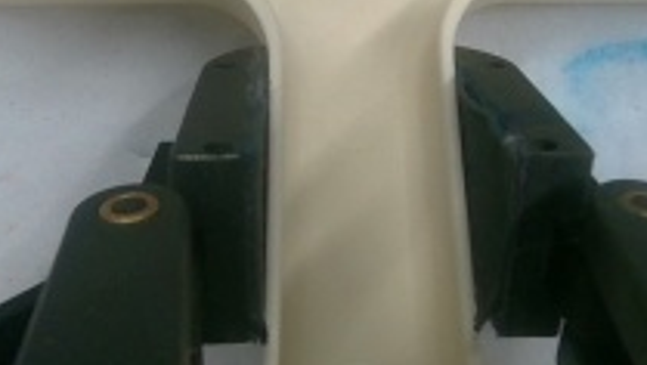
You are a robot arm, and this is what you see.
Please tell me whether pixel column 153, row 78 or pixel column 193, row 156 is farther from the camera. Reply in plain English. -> pixel column 153, row 78
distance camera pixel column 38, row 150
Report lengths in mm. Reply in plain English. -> Its depth is about 108 mm.
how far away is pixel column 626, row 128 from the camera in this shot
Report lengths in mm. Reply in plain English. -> It's 113 mm away.
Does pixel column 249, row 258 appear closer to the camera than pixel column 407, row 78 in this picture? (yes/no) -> yes
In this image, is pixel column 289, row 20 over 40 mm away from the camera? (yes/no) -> yes
